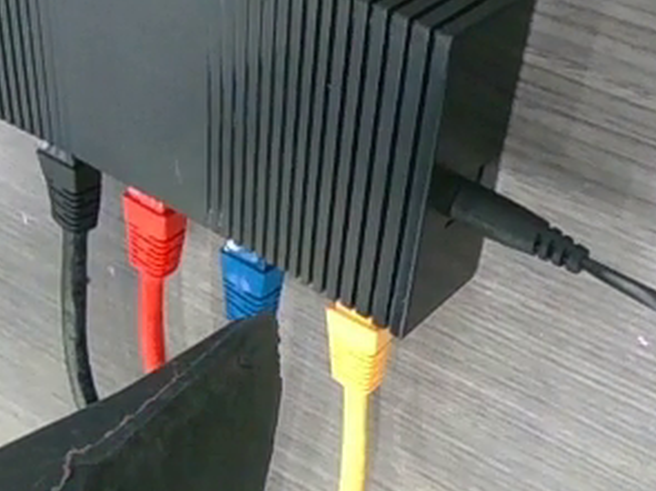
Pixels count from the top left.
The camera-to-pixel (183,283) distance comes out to 27.1 cm.
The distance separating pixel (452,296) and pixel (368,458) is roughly 5.3 cm.
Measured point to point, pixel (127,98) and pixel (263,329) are 7.7 cm apart.
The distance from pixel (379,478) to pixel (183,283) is 7.5 cm.
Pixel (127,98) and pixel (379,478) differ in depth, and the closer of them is pixel (127,98).
